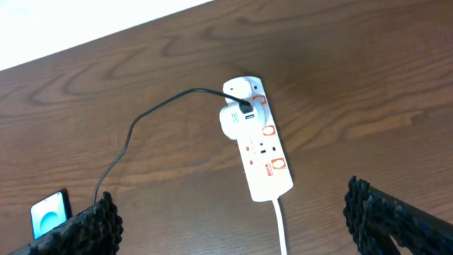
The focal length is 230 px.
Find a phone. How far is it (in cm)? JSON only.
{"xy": [51, 212], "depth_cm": 41.7}
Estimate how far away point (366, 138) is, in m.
0.357
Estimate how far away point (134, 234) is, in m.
0.387
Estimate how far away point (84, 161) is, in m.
0.444
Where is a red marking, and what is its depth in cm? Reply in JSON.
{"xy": [267, 165], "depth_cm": 34.8}
